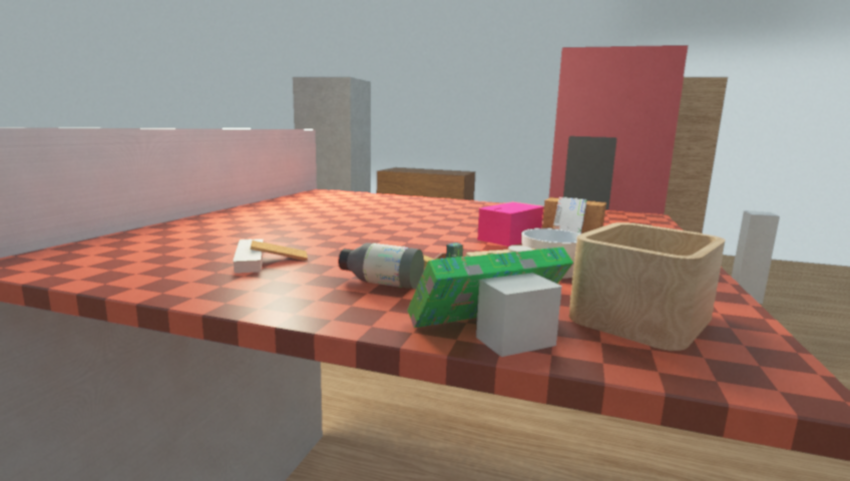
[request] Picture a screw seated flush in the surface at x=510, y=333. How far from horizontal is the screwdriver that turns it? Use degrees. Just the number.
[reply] 0
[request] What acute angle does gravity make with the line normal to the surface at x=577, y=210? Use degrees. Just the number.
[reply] 64
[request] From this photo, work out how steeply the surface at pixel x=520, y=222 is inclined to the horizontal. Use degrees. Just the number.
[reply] 90
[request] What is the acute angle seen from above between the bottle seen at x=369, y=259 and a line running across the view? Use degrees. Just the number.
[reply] 20
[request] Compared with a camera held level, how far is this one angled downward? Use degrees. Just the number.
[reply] 13
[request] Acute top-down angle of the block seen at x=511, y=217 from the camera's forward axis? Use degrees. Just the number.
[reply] 41
